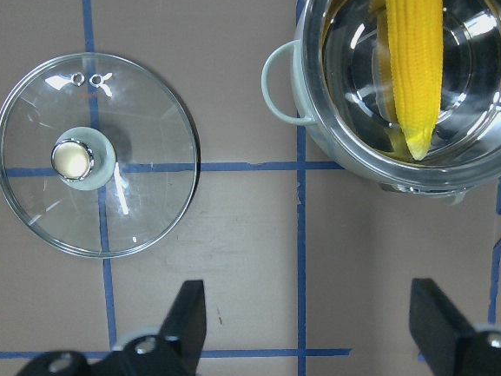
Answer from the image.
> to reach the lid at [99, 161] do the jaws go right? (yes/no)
No.
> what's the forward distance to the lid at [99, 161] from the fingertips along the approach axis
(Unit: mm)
~274 mm.
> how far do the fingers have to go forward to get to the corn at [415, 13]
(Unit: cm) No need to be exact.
~25 cm.
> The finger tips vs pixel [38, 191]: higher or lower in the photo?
Lower.
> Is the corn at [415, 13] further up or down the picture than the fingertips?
Up.
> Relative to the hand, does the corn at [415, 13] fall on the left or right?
Right.
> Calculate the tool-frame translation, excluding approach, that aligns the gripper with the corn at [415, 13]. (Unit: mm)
Right by 106 mm and up by 157 mm.
